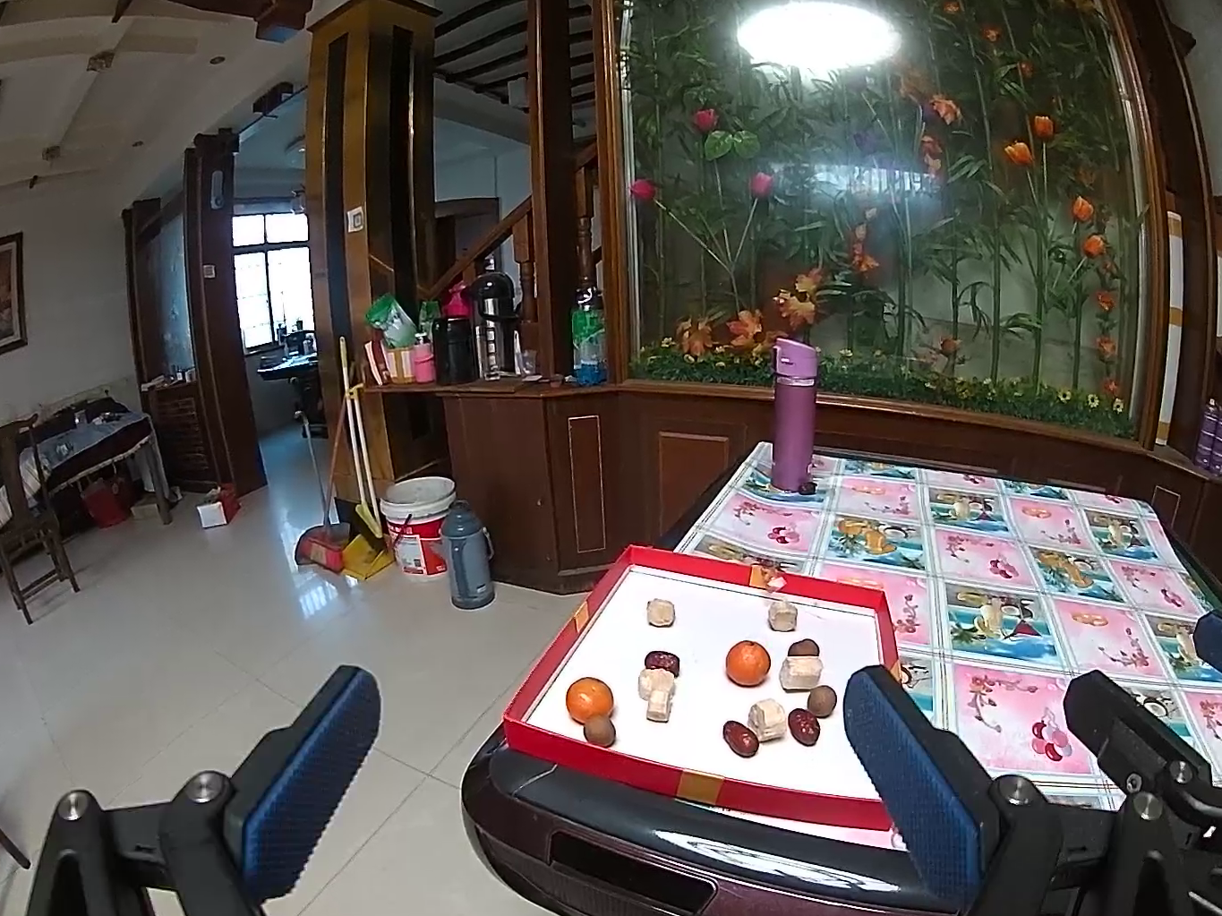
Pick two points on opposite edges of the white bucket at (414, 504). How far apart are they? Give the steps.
True span ~ 38.1 cm
Edge pixels: (408, 574), (420, 477)
Span in the image = sqrt((420 - 408)**2 + (574 - 477)**2) = 98 px
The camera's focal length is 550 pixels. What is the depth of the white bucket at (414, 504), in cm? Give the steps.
Distance from the camera = focal length * true span / span in the image = 550 * 38.1 / 98 = 213.8 cm
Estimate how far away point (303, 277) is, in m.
4.732
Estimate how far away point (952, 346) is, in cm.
133.6
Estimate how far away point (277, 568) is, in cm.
213.7
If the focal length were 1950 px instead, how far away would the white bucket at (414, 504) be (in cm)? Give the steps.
Distance from the camera = focal length * true span / span in the image = 1950 * 38.1 / 98 = 758.1 cm
